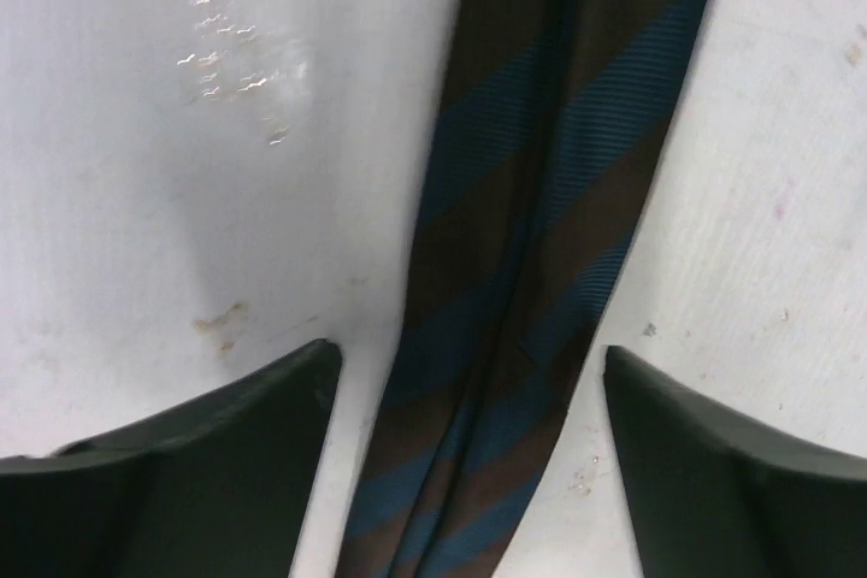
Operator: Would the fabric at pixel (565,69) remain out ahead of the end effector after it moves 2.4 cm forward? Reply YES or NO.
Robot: YES.
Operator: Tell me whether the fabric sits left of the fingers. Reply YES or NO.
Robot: NO.
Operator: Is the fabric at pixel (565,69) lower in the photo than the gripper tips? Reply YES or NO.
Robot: NO.
